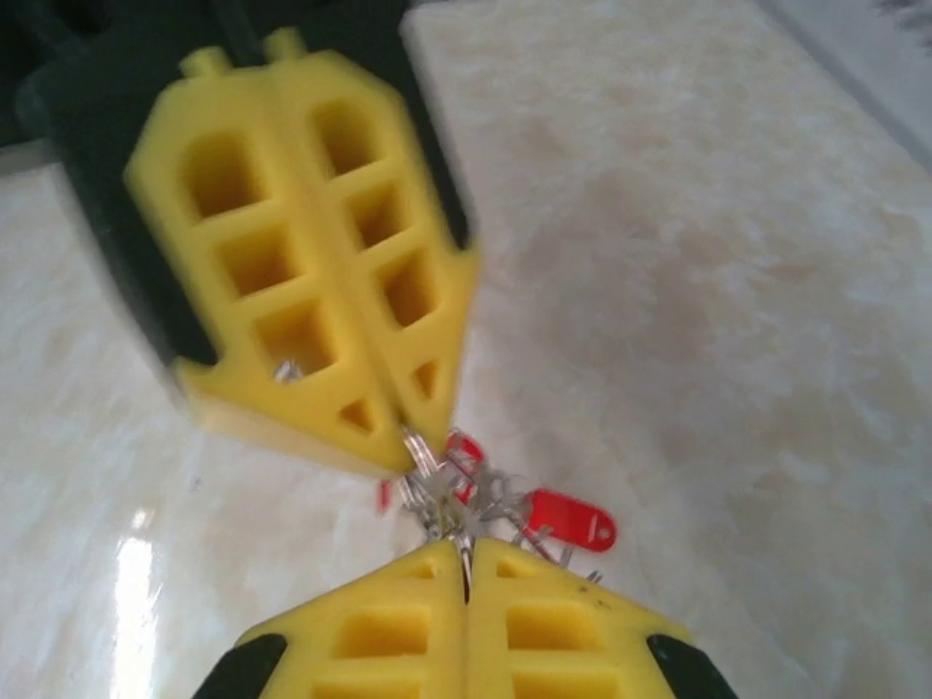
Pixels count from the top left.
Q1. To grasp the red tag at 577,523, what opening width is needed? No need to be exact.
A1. 2 cm

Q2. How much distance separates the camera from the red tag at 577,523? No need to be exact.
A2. Close to 28 cm.

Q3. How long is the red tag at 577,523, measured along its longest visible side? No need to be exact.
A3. It measures roughly 4 cm.

